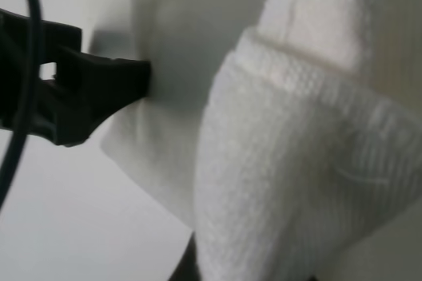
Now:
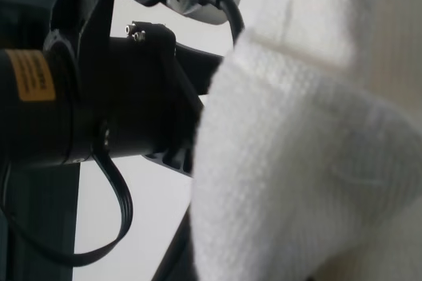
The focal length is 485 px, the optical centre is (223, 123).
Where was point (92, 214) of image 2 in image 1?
out of view
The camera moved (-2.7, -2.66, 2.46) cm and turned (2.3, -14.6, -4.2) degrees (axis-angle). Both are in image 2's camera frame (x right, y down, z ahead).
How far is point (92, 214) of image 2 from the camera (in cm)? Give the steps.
Match in image 1: out of view, so can't triangulate
Depth by eye: about 76.6 cm
